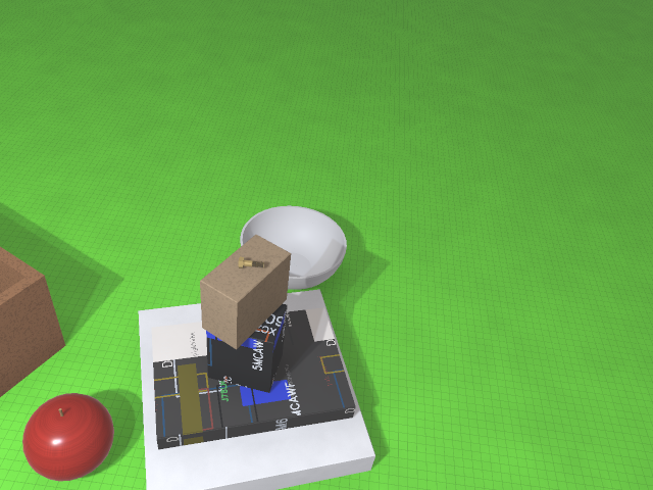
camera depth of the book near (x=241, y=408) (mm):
608
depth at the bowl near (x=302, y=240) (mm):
866
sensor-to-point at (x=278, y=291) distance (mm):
579
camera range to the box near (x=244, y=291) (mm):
521
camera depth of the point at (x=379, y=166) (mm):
1045
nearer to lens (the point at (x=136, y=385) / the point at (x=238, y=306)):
point at (x=238, y=306)
